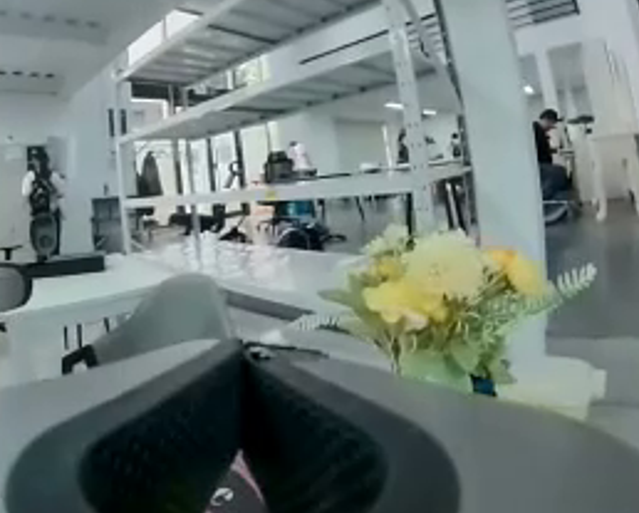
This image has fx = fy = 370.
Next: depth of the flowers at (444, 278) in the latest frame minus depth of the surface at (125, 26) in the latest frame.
-250.1 cm
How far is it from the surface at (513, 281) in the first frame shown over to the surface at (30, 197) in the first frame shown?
461.0 cm
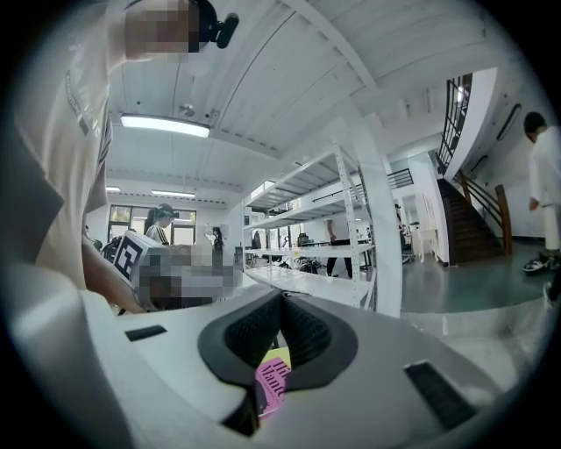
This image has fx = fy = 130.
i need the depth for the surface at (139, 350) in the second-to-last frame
113.4 cm
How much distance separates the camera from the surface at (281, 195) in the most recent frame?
205.7 cm
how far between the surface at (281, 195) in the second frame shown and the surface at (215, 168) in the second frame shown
200.1 cm
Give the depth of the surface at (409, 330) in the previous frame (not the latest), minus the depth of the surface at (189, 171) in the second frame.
-244.3 cm
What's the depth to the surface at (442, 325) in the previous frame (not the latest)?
32.8 cm
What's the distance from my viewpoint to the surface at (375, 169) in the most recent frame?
111.6 cm
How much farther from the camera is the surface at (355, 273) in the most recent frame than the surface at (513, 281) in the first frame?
50.5 cm
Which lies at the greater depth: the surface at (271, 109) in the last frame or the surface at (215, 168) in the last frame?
The surface at (215, 168) in the last frame
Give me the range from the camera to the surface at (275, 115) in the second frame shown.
165.3 cm
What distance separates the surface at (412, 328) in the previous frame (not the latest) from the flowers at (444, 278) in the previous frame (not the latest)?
4.9 cm
